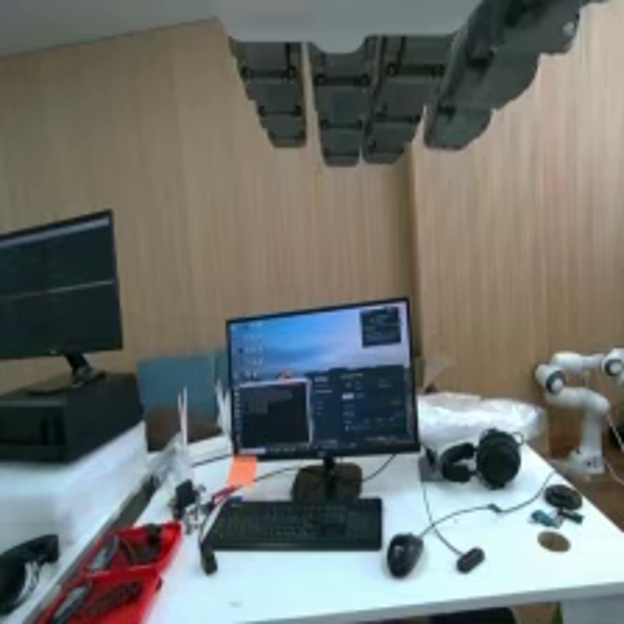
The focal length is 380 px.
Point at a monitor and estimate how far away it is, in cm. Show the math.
Position in the image: (324, 383)
Endpoints: (229, 388), (412, 374)
Apparent size = sqrt((412 - 229)^2 + (388 - 374)^2) = 184 px
Physical size: about 53.5 cm
Depth = focal length * physical size / apparent size = 380 * 53.5 / 184 = 110.5 cm
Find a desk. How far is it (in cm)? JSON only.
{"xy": [458, 572], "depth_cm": 76.9}
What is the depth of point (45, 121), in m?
2.855
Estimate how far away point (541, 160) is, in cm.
252.9
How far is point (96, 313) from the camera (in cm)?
115.9
